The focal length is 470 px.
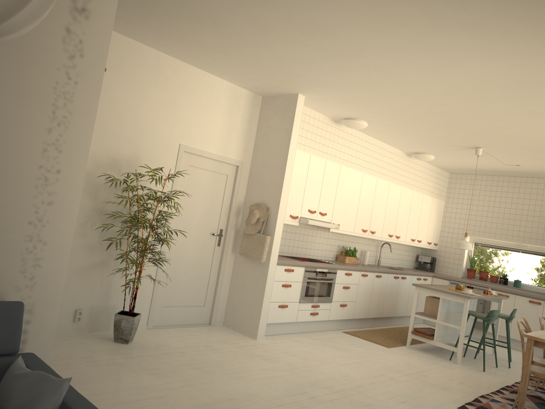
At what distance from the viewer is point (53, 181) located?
99.9 inches

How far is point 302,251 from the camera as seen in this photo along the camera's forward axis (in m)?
6.80

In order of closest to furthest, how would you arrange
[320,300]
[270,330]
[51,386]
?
[51,386] < [270,330] < [320,300]

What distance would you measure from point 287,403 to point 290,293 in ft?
7.34

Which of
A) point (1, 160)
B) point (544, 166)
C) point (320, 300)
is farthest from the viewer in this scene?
point (544, 166)

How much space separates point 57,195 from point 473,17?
2791 millimetres

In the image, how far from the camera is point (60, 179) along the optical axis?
256 cm

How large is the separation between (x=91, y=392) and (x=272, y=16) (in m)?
3.01

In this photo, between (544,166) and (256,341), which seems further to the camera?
(544,166)

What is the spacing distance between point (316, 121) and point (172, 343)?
3312 millimetres

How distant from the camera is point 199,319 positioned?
18.4 ft

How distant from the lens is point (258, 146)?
588 centimetres

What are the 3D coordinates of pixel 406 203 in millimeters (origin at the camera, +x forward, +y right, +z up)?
(8175, 2328, -46)

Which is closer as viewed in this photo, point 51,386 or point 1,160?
point 51,386

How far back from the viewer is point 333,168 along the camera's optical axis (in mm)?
6608

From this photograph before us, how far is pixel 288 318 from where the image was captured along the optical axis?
19.2 ft

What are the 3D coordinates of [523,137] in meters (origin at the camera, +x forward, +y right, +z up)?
(5.76, 3.06, 0.78)

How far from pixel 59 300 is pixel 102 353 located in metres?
1.66

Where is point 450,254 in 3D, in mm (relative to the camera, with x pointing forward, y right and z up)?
(9042, 3411, -1030)

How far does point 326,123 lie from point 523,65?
9.81ft

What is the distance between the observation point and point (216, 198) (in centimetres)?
564

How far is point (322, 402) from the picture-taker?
380 cm
